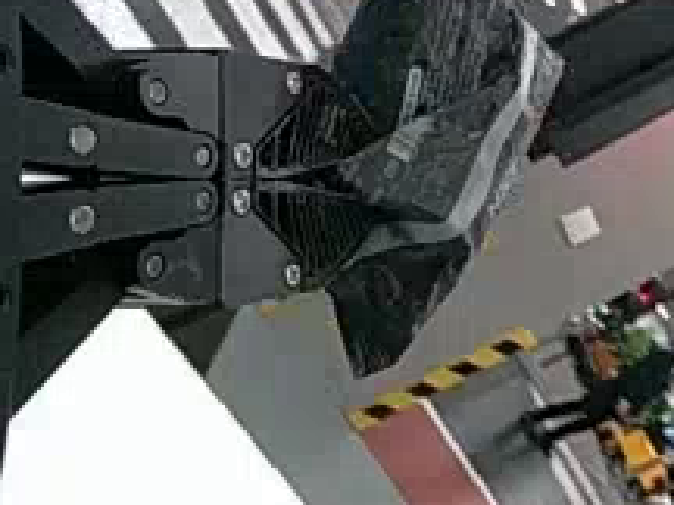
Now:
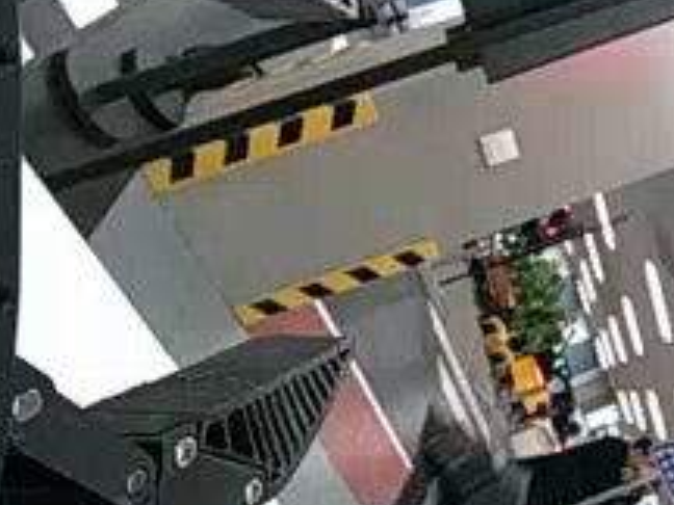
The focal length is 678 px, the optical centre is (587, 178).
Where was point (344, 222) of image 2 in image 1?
[441, 319]
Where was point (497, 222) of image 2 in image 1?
[590, 301]
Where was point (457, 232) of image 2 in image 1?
[551, 319]
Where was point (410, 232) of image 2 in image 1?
[504, 321]
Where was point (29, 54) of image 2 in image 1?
hidden
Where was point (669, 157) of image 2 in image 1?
out of view
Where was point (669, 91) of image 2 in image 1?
out of view
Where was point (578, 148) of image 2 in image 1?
[658, 216]
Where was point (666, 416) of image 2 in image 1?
out of view
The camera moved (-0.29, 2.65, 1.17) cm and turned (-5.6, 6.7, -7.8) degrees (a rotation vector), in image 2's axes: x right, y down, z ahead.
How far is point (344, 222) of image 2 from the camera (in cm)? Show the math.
Match in image 1: (441, 319)
Lens distortion: small
Corrected for the turn = (441, 319) rotated by (5.6, -6.7, 7.8) degrees = (345, 228)
Shift in y = 228 - 222 = 6 px, too small to triangulate
Depth by eye ≈ 251.9 cm
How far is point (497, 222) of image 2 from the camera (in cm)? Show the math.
Match in image 1: (590, 301)
Lens distortion: small
Corrected for the turn = (590, 301) rotated by (5.6, -6.7, 7.8) degrees = (499, 228)
Shift in y = 228 - 222 = 6 px, too small to triangulate
Depth by eye ≈ 271.1 cm
